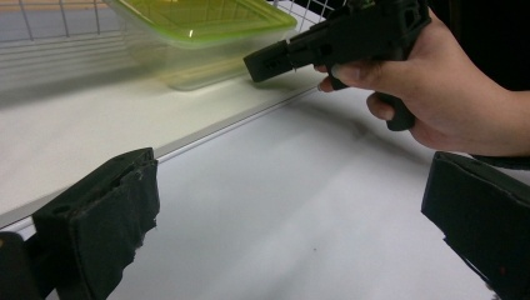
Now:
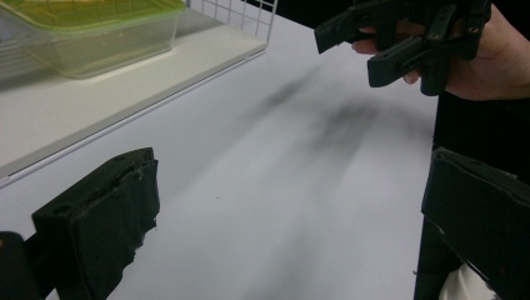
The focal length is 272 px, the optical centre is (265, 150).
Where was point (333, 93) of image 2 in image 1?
hidden
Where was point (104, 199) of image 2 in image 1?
on the gripper
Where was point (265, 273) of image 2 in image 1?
out of view
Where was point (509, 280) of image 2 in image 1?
on the gripper
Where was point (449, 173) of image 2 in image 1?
on the gripper
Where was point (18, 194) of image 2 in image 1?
hidden
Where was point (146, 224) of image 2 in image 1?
on the gripper
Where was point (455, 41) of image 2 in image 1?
moved
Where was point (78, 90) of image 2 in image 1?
[179, 102]
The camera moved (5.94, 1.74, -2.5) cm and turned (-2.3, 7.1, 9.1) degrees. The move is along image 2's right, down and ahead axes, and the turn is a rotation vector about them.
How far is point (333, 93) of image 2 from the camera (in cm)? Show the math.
Same point in image 1: hidden, so can't triangulate
Depth ≈ 35.4 cm
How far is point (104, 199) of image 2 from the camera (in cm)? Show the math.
Same point in image 1: it moves with the camera, so can't triangulate
Depth ≈ 6.0 cm
